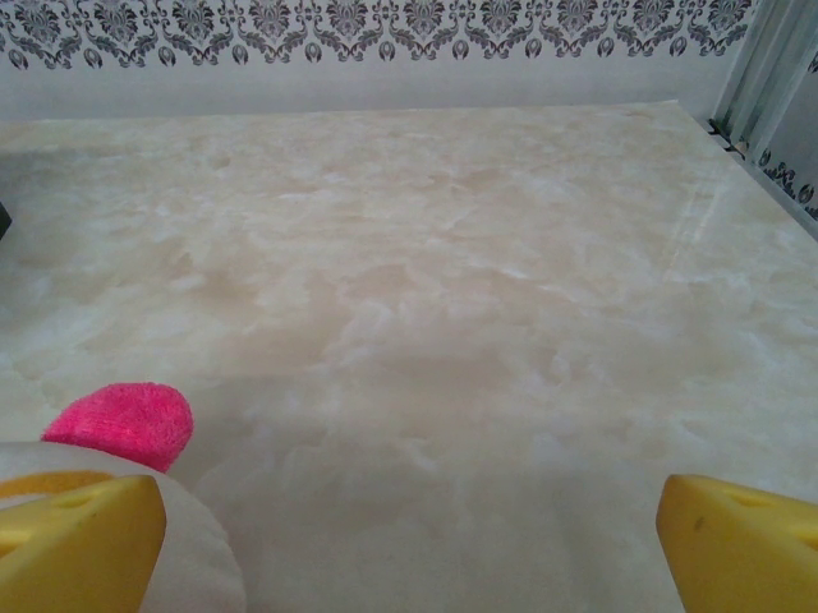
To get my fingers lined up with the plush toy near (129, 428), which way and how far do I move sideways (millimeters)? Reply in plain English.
The TCP must translate sideways to align with the plush toy near (129, 428), by 79 mm to the left.

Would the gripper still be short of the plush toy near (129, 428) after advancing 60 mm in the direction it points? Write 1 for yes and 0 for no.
0

